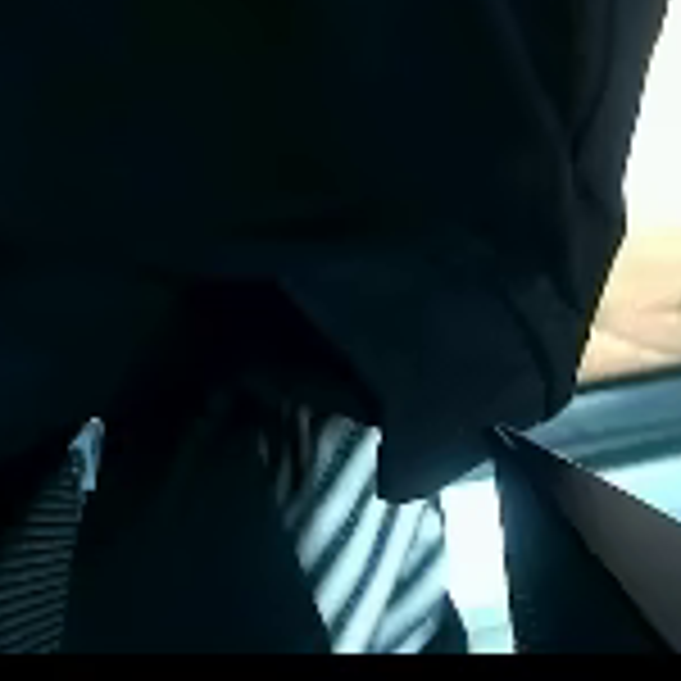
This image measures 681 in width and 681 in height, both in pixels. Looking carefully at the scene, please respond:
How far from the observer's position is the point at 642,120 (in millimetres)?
274

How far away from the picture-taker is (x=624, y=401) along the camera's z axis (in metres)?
0.301

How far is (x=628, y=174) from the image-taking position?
0.279 m

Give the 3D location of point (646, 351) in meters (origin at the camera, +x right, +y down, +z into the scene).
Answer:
(0.086, 0.003, 0.298)

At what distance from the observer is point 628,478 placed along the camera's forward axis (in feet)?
1.011

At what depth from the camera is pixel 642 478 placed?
1.014ft

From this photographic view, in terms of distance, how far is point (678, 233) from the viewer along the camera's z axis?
288mm

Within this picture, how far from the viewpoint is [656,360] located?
0.299 meters

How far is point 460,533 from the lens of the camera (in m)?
0.299

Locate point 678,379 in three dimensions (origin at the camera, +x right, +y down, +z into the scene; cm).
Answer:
(9.6, 1.1, 30.2)

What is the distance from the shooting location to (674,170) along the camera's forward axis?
28.1 cm
